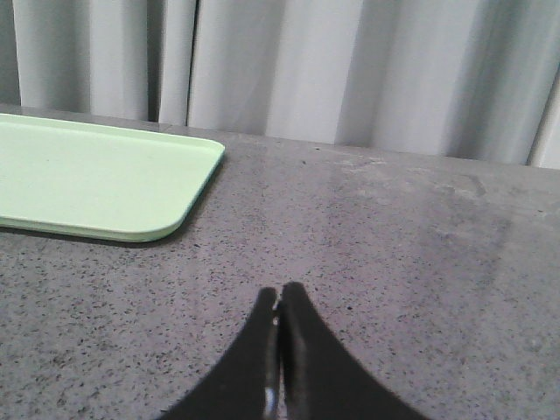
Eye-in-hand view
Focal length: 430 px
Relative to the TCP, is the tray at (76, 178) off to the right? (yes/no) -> No.
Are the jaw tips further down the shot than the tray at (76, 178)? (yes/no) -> Yes.
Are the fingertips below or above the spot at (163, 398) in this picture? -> In the picture, the fingertips are above the spot at (163, 398).
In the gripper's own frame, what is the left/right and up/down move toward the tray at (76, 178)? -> The gripper should go 19.9 cm to the left and 5.7 cm down.
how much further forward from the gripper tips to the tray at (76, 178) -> I'd say 29.9 cm.
